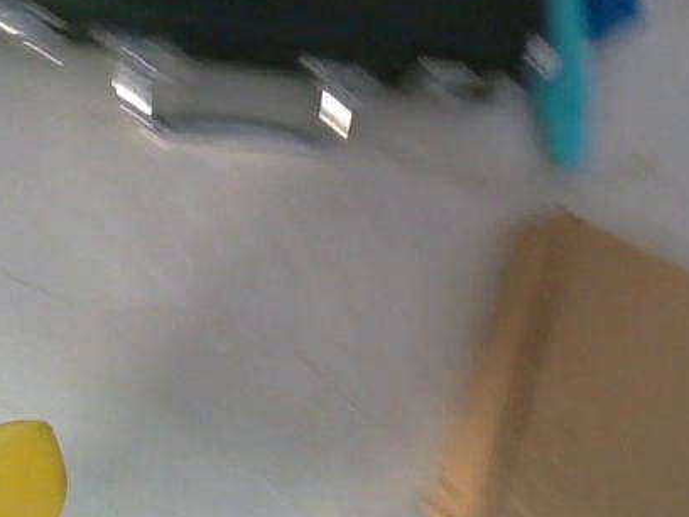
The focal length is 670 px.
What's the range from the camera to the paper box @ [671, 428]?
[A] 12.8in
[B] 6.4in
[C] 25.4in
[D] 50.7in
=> A
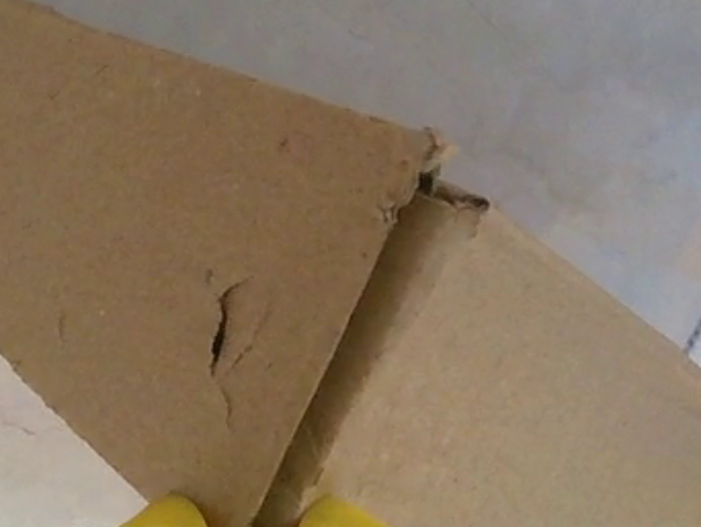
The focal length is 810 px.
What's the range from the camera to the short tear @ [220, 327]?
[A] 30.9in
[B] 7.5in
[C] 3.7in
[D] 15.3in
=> C
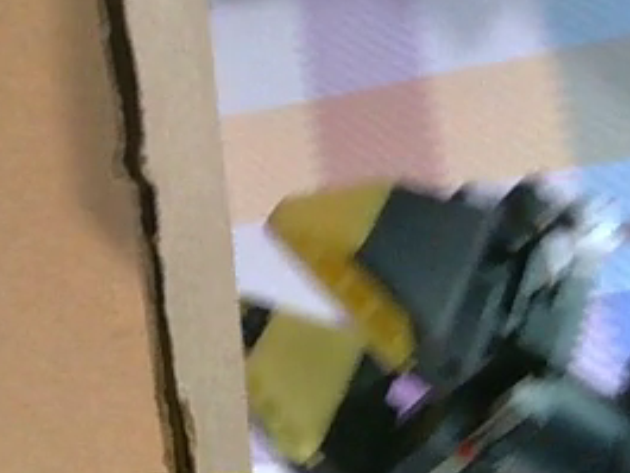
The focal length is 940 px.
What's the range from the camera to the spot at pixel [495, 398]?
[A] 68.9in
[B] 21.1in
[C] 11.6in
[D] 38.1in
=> C
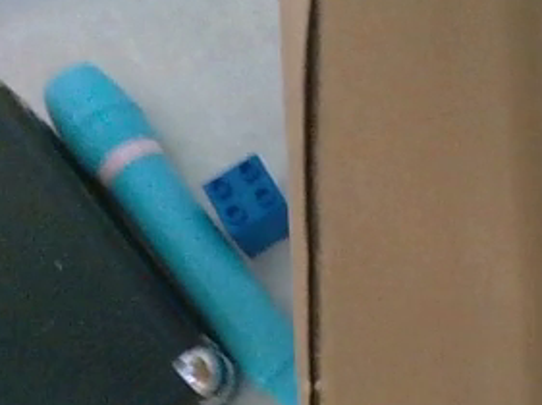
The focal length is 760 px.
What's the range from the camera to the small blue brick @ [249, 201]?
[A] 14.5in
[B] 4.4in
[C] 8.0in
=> A
